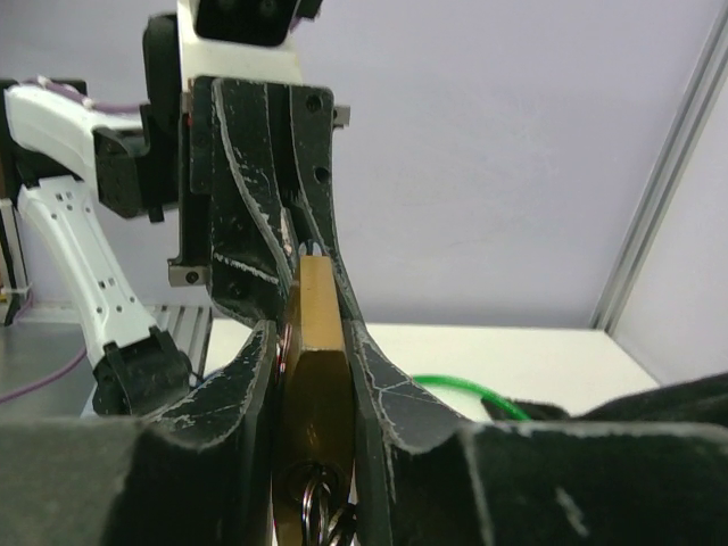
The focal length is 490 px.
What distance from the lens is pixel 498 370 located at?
77.3 cm

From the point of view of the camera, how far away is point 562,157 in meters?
0.798

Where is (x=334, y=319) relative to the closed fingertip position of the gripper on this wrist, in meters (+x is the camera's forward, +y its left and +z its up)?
(-0.042, -0.009, 0.007)

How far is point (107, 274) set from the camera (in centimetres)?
46.9

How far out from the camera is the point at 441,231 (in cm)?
82.4

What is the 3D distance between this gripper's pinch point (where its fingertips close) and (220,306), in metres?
0.084

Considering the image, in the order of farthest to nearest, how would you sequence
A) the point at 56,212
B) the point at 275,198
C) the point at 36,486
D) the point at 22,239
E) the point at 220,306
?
the point at 22,239
the point at 56,212
the point at 220,306
the point at 275,198
the point at 36,486

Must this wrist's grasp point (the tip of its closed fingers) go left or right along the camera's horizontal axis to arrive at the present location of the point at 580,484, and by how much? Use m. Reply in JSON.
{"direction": "right", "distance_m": 0.029}

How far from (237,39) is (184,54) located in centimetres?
2.4

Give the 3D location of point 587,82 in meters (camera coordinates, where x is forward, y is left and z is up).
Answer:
(0.748, -0.324, 0.279)

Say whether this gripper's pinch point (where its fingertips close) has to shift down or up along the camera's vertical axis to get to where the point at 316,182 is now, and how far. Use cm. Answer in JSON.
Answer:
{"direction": "up", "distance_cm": 5.5}

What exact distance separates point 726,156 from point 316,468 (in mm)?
854

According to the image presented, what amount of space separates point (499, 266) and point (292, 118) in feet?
2.366

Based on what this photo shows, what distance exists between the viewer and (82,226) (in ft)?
1.545

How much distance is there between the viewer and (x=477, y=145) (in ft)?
2.508

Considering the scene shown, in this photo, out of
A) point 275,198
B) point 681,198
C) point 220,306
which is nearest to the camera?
point 275,198

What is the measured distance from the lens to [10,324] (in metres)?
0.691

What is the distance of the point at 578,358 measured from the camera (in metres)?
0.833

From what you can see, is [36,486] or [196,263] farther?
[196,263]

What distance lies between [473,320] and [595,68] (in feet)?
1.452

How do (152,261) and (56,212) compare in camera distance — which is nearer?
(56,212)

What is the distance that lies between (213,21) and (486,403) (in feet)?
1.984

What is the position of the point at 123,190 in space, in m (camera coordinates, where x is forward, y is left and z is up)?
(0.319, 0.163, 0.056)

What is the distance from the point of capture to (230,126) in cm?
19.2

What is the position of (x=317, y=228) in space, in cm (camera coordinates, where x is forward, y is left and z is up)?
(19.3, 1.8, 1.8)

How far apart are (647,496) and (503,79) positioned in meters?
0.772

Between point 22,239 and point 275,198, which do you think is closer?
point 275,198
